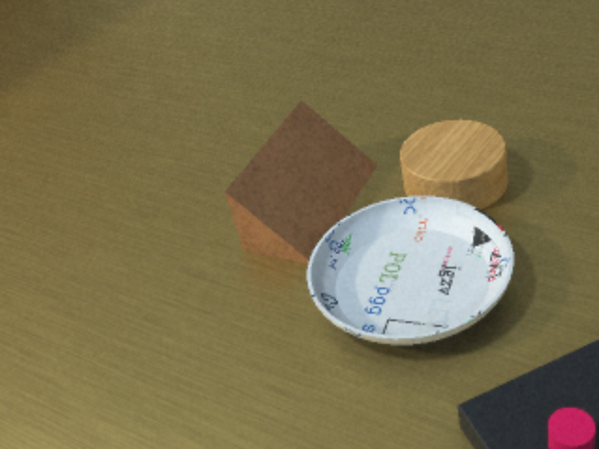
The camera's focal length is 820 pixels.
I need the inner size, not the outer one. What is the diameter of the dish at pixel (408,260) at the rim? about 0.082 meters
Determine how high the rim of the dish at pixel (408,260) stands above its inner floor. about 0.011 meters
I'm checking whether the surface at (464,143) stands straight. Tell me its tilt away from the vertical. about 90 deg
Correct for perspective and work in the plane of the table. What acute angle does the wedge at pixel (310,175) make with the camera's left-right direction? about 63 deg
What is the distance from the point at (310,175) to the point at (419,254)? about 0.069 meters
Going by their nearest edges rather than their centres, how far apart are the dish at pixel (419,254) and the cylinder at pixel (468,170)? about 0.004 meters
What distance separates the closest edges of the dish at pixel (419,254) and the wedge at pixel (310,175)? about 0.011 meters
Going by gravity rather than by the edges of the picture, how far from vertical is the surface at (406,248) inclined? about 90 deg
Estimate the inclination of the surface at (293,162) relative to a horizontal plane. about 44 deg
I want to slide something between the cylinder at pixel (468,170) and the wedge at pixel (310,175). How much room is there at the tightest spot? about 0.019 meters
